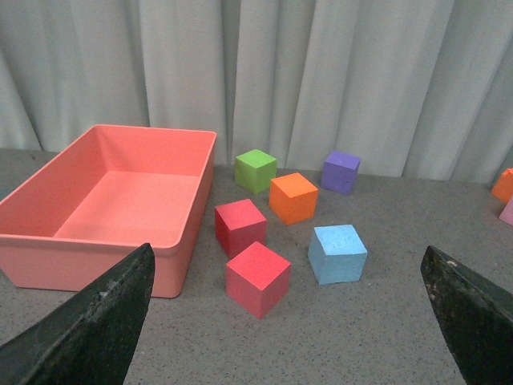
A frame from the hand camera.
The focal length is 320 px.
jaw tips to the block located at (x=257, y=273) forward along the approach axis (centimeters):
21.2
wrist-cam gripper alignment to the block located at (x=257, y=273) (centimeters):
left: 0.8 / down: 20.7
